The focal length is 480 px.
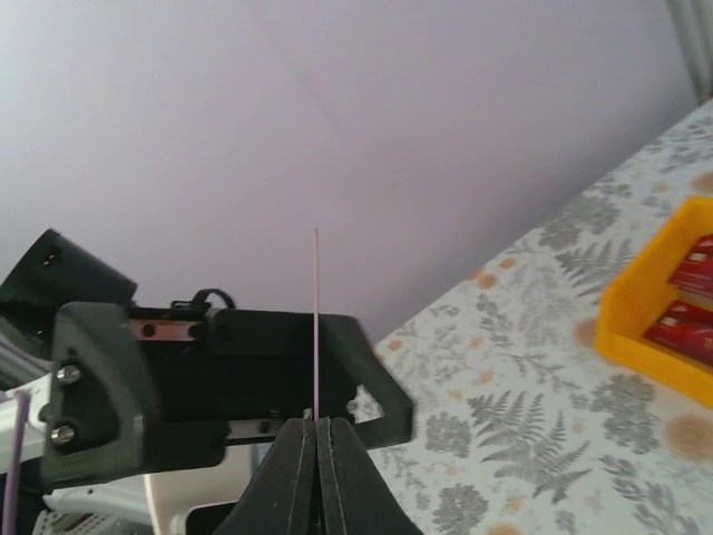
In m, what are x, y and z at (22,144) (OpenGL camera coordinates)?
(-0.399, 0.148, -0.535)

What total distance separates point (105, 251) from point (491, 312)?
53.5 cm

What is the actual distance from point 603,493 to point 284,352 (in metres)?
0.386

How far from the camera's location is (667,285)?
523 millimetres

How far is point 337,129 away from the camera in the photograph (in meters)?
0.626

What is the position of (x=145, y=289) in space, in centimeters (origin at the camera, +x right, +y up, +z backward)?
(-30.5, -3.1, -66.5)

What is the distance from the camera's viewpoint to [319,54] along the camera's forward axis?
57.7 centimetres

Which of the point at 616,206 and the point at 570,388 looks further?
the point at 616,206

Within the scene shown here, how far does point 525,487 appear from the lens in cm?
49.5

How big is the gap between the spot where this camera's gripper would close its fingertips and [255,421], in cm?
12.1

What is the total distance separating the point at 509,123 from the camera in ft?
2.245

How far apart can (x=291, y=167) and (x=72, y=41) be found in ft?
0.944

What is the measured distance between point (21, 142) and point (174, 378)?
50.8cm

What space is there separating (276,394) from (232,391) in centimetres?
2.2

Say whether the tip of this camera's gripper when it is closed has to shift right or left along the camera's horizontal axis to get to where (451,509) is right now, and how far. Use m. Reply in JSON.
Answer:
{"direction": "right", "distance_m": 0.108}

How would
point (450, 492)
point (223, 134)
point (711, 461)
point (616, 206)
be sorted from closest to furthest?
point (711, 461)
point (450, 492)
point (223, 134)
point (616, 206)

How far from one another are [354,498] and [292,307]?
689 mm

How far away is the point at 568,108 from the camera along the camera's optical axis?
696 mm

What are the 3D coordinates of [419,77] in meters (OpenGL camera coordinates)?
(0.079, 0.243, -0.621)

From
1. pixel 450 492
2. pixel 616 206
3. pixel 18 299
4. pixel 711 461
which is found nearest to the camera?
pixel 18 299

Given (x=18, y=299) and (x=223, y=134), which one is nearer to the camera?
(x=18, y=299)

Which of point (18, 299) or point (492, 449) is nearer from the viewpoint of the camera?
point (18, 299)

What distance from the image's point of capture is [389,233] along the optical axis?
72.2 centimetres

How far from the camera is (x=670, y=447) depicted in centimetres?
44.9

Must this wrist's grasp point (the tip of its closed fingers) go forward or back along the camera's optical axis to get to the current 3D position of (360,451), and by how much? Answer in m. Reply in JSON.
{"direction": "back", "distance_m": 0.020}

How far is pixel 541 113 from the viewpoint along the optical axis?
0.689m

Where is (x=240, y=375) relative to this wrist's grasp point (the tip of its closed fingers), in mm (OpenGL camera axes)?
(-45, -13, -114)
